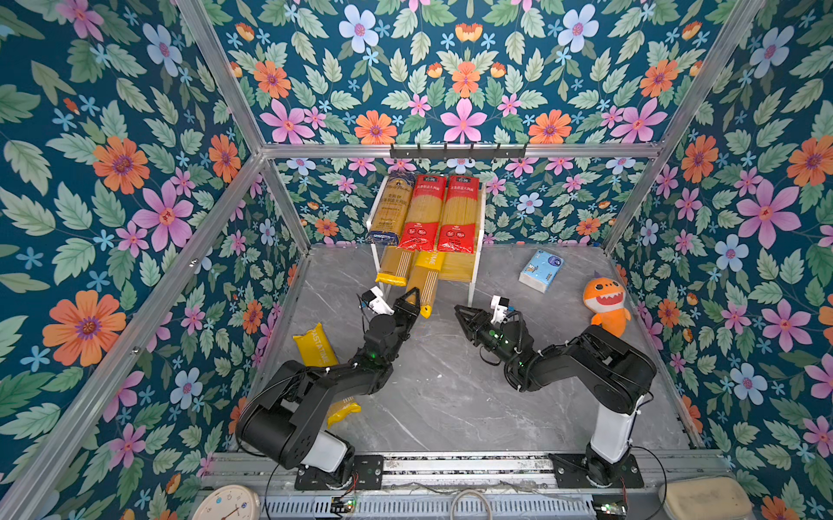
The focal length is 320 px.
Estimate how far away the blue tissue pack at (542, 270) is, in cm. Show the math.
Actual size ≈ 10.3 cm
Opposite edges: (528, 262), (555, 278)
Size in pixels = √((555 − 528)² + (278 − 262)²) = 31 px
Depth = focal length × actual size ÷ size in pixels = 320 × 10.3 ÷ 31 = 106.3 cm
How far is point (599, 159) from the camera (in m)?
0.990
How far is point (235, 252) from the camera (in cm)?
88.4
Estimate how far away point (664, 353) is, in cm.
98.7
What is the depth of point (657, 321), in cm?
101.2
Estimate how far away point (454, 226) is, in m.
0.777
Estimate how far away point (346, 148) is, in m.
0.958
